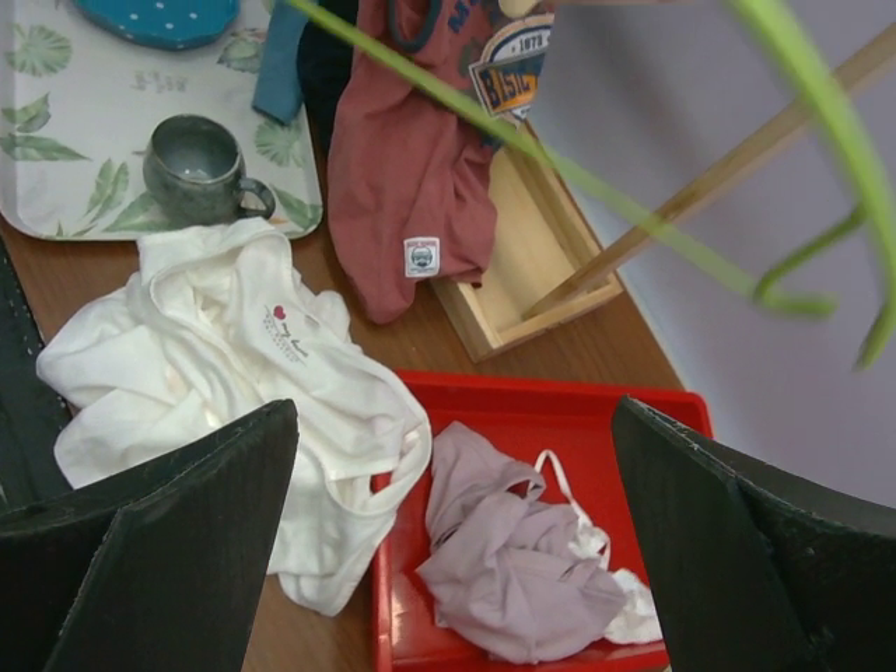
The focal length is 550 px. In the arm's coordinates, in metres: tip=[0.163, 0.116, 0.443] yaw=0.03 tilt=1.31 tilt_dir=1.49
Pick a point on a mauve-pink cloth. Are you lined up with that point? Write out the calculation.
Mauve-pink cloth: at (508, 584)
Spot straight below the gripper: (283, 531)
Offset right in the image ≈ 0.204 m
Offset up in the image ≈ -0.046 m
Image right, in the arm's axes = (cos(yaw), sin(yaw)) = (cos(0.03), sin(0.03)) = (1.000, 0.030)
Image up, in the arm's axes = (-sin(yaw), cos(yaw)) = (-0.030, 1.000)
Move = offset right × image right + offset up × image up = 0.204 × (1.000, 0.030) + (-0.046) × (-0.030, 1.000) = (0.205, -0.040) m
Goal = tip + move = (0.163, 0.116) + (0.205, -0.040) = (0.368, 0.076) m
Distance to move = √(0.205² + (-0.040)²) = 0.209 m
Lined up (within 0.02 m)? 0.209 ≥ 0.02, so no
